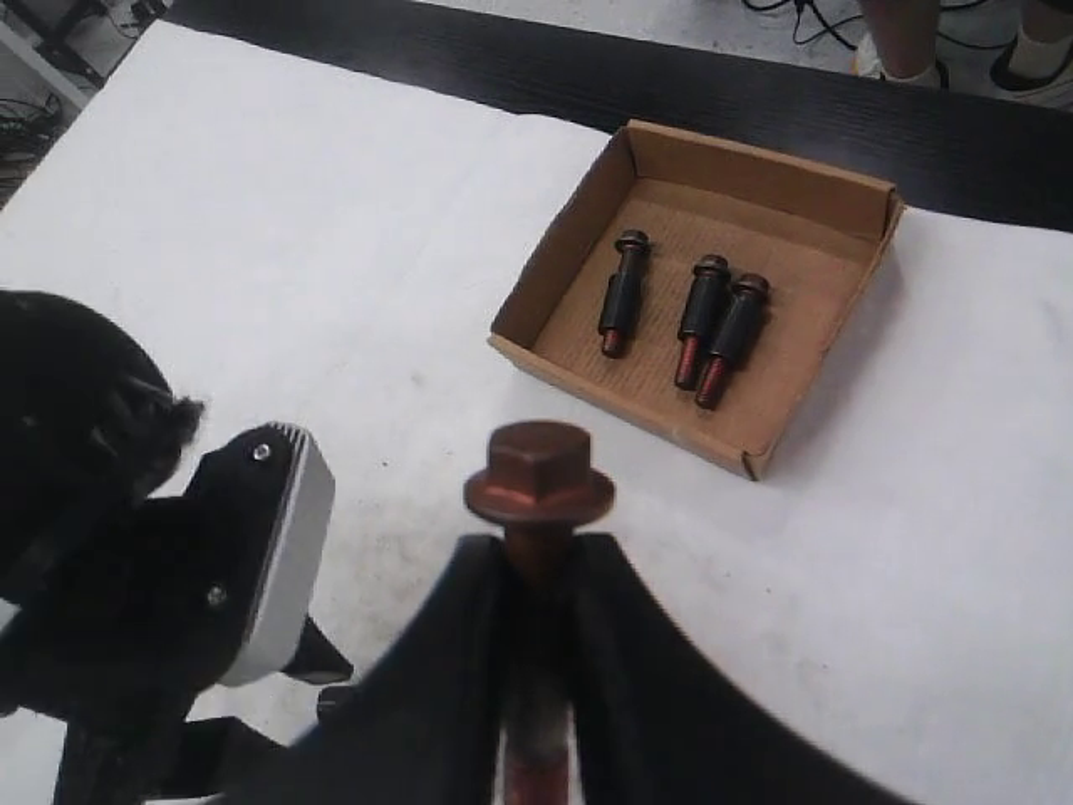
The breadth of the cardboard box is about 16.0 cm.
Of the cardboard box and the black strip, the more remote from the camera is the black strip.
